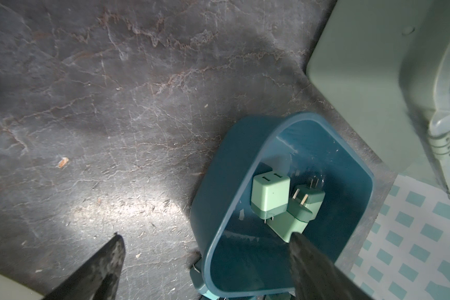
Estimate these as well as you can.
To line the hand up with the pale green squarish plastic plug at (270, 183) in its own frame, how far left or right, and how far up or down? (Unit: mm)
75mm to the right; 31mm down
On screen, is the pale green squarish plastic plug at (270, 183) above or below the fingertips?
above
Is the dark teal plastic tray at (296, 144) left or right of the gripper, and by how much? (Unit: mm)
118mm to the right
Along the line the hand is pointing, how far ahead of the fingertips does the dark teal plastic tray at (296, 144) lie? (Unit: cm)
14.2cm
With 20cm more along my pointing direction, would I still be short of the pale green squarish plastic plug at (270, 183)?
no
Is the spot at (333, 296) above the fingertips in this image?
no
